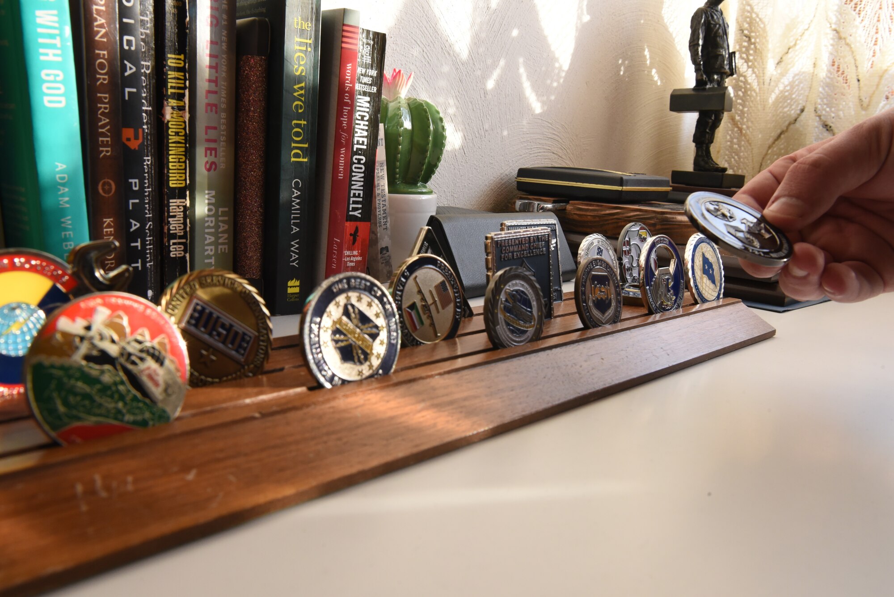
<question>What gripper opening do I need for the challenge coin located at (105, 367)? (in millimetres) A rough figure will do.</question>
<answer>46 mm.</answer>
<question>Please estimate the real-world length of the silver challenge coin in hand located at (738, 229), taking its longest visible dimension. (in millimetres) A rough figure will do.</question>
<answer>51 mm.</answer>
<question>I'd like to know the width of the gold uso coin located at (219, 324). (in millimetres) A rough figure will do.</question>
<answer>38 mm.</answer>
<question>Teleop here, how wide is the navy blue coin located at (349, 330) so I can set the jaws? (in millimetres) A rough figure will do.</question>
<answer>36 mm.</answer>
